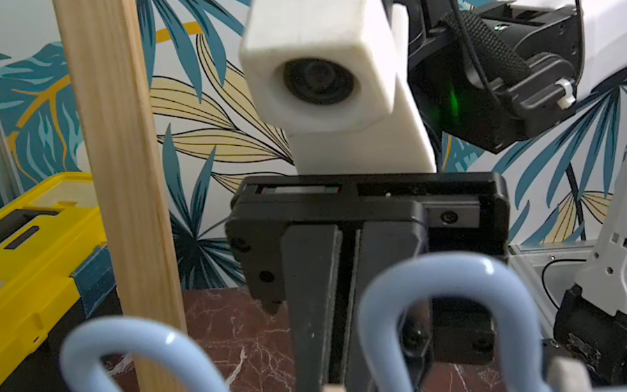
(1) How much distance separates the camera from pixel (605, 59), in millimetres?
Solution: 287 millimetres
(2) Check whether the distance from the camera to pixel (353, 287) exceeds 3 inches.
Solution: yep
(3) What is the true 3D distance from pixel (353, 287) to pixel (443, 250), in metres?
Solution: 0.046 metres
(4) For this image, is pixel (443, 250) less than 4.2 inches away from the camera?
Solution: nope
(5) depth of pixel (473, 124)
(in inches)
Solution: 10.0 inches
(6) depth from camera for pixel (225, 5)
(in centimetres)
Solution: 62.9 centimetres
